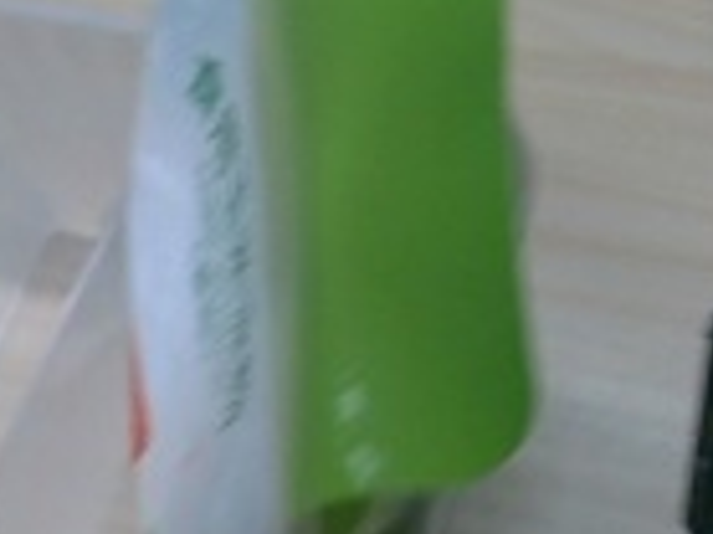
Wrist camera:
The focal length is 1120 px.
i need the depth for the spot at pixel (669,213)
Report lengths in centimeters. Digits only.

31.5

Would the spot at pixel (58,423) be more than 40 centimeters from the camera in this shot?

no

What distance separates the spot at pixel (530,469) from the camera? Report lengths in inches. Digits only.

11.2

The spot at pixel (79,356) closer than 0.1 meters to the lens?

no

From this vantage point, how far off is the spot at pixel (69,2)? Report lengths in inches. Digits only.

14.8

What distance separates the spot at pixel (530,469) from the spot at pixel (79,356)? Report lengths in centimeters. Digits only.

11.6

